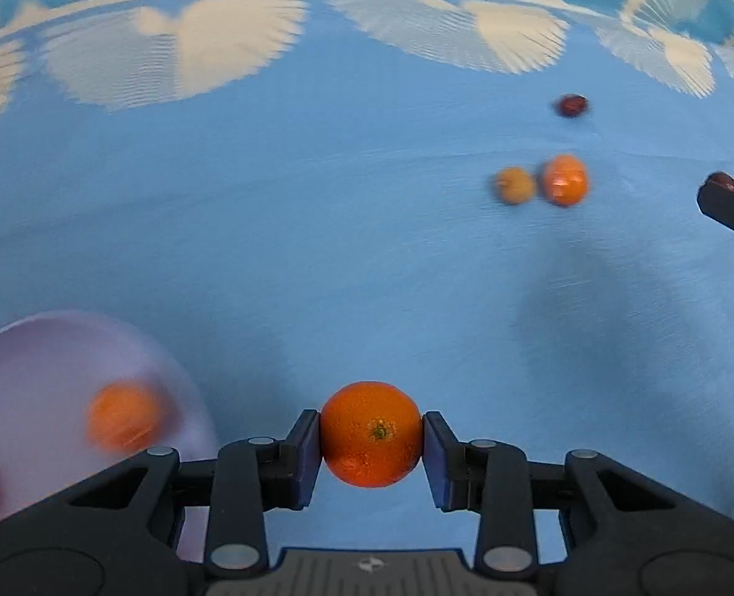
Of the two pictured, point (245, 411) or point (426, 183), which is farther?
point (426, 183)

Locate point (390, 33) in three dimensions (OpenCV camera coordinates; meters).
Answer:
(0.022, -0.257, 0.399)

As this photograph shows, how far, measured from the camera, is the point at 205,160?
31.2 centimetres

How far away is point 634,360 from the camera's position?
0.28 metres

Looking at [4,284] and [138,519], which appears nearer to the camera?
[138,519]

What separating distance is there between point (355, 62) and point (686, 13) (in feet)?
1.92

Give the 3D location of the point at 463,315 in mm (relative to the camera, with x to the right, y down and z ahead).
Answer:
(59, 10, 279)

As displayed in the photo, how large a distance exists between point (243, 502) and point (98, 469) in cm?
18.7

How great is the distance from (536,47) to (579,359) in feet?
1.14

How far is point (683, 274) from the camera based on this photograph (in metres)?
0.31

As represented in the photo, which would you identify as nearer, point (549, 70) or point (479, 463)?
point (479, 463)

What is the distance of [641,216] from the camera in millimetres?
336

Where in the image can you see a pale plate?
(38, 349)

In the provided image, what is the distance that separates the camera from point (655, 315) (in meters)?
0.29

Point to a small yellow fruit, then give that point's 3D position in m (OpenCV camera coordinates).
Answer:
(514, 184), at (0.105, -0.082, 0.313)

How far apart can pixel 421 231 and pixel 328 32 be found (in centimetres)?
23.7

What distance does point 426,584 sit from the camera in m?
0.05

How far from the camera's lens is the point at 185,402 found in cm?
21.2

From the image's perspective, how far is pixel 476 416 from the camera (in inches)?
9.86
